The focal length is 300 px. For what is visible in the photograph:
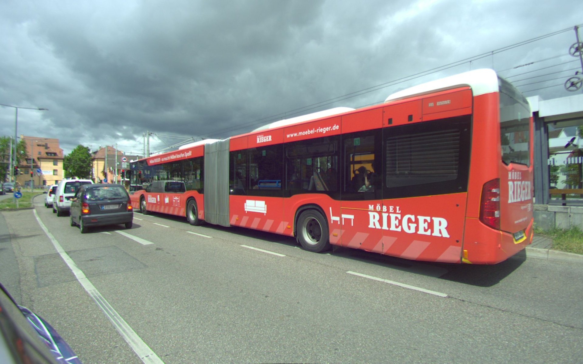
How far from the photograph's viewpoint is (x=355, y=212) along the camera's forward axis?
557 centimetres

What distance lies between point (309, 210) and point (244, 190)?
317cm

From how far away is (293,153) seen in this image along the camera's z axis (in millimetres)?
9212

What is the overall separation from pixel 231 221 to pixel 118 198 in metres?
4.45

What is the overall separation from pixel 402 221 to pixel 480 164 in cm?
138

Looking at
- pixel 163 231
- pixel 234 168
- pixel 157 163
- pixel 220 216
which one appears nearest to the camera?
pixel 234 168

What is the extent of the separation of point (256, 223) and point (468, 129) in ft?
17.3

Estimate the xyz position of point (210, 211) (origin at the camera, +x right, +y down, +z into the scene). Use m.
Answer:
(-2.48, 0.98, 9.82)

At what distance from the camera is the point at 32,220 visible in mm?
14369

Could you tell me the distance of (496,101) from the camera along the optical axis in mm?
3972

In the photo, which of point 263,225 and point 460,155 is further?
point 263,225

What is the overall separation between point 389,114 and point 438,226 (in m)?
1.91

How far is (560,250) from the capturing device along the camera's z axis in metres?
5.62

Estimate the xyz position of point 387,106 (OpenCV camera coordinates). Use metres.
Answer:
(1.70, -1.22, 5.10)

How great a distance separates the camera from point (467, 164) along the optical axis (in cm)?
418

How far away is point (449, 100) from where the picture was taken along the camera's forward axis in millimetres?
4317

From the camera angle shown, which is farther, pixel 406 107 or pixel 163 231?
pixel 163 231

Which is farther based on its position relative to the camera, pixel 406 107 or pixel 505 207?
pixel 406 107

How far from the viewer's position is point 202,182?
995 centimetres

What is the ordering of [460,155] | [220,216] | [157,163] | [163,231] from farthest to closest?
[157,163] → [163,231] → [220,216] → [460,155]

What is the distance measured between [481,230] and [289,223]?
12.5ft

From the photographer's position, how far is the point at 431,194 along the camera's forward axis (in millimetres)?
4522

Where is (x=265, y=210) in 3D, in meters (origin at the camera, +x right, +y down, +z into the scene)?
(-0.53, 0.72, 7.54)
